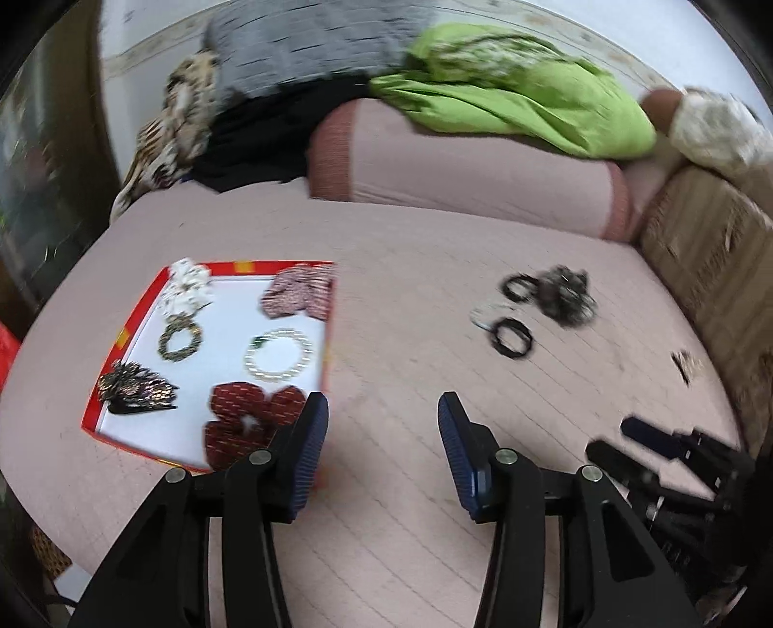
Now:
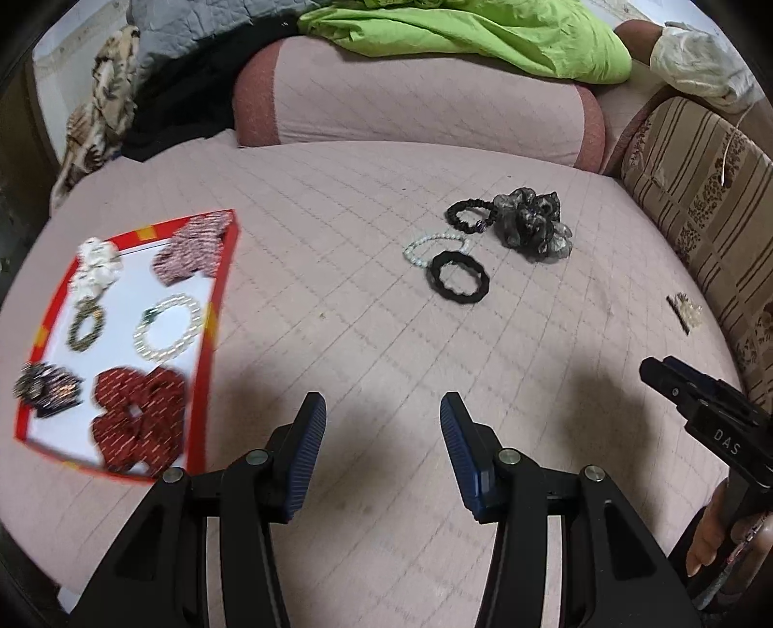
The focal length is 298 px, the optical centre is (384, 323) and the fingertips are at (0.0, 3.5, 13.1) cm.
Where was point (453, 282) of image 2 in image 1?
[506, 342]
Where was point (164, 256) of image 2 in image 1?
[274, 293]
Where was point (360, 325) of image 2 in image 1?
[442, 370]
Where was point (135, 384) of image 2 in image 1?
[254, 398]
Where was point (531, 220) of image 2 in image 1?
[566, 295]
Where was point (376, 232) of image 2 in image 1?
[447, 296]
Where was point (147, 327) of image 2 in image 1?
[256, 351]
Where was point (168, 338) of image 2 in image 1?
[279, 364]
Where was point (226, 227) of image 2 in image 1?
[333, 278]
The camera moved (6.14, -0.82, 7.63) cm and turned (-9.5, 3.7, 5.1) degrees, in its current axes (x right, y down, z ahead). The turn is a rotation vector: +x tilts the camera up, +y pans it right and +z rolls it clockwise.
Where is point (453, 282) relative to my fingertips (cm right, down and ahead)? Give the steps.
Match in image 1: (506, 342)
Lens distortion: too large to triangulate
Depth ≈ 26.7 cm
Right of the camera = (x − centre x) × depth ÷ focal length = (453 − 384) × 26.7 ÷ 298 = 6.2 cm
Down from the camera = (y − centre y) × depth ÷ focal length = (282 − 323) × 26.7 ÷ 298 = -3.7 cm
Offset = (right, down, depth) − fingertips = (6.2, -3.7, 26.7) − (0.0, 3.5, 13.1) = (6.2, -7.2, 13.6) cm
Between the fingers? no
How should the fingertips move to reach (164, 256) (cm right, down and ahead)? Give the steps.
Match in image 1: (274, 293)
Lens distortion: too large to triangulate
Depth ≈ 22.0 cm
Right of the camera ≈ -20.8 cm
Down from the camera ≈ -6.3 cm
Offset = (right, down, depth) − fingertips = (-20.8, -6.3, 22.0) − (0.0, 3.5, 13.1) = (-20.8, -9.8, 8.9) cm
Between the fingers? no
